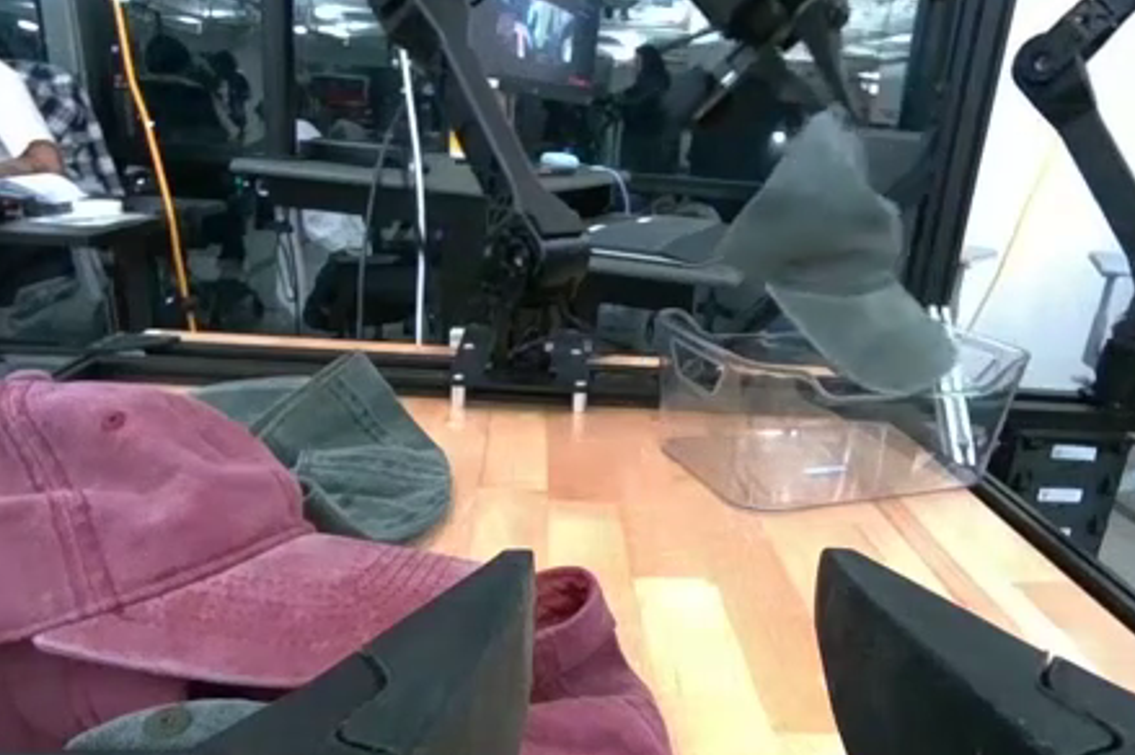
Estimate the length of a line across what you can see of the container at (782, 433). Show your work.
Actual size ~ 27.9 cm
Edges: (660, 406), (999, 426)
Size in pixels = sqrt((999 - 660)**2 + (426 - 406)**2) = 340 px
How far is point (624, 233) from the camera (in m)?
1.285
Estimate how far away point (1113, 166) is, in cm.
75.3
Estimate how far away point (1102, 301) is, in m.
2.791
